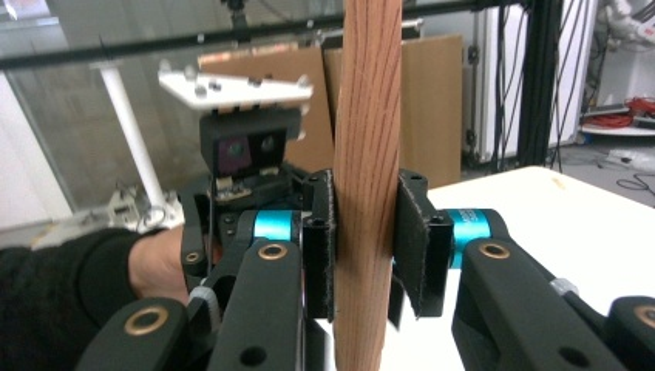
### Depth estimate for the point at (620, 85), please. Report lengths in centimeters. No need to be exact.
243 centimeters

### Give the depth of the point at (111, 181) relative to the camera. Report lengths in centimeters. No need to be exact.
243 centimeters

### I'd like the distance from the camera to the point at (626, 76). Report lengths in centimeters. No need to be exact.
238 centimeters

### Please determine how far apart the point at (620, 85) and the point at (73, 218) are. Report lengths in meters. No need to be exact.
4.01 meters

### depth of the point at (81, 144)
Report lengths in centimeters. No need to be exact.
231 centimeters

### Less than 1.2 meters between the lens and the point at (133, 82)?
No

